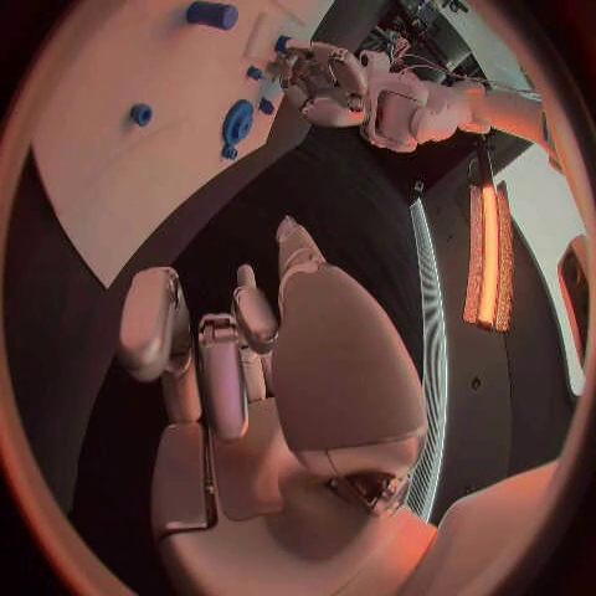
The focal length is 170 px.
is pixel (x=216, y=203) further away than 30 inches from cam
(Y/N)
N
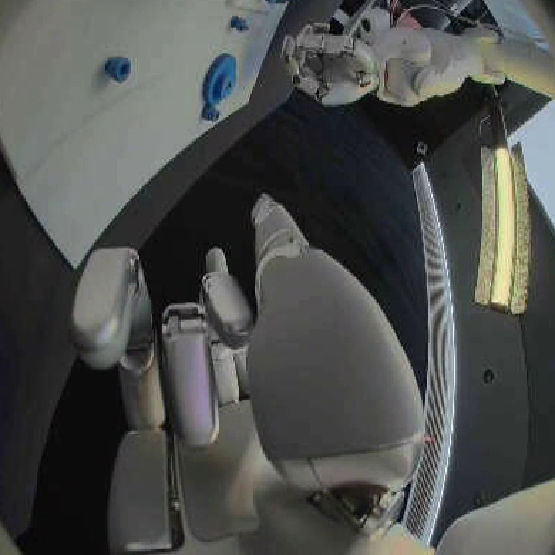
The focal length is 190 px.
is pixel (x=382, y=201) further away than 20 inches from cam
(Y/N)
Y
